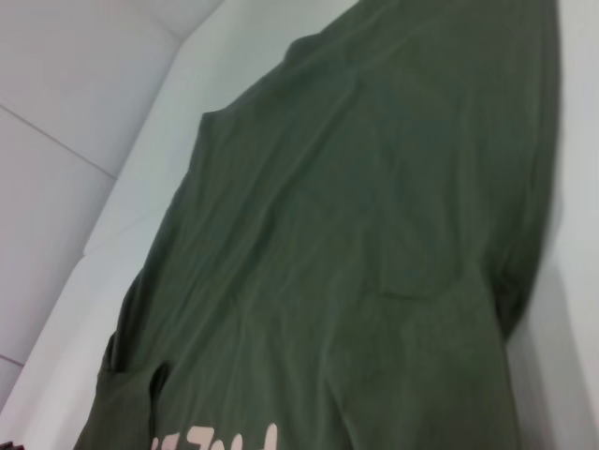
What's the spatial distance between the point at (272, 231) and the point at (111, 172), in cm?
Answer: 75.7
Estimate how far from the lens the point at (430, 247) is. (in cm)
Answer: 33.4
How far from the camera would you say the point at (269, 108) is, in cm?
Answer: 64.9
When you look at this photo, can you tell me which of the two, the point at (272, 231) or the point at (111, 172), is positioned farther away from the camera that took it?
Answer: point at (111, 172)
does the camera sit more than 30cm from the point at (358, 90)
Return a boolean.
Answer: True
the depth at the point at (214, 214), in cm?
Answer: 62.1
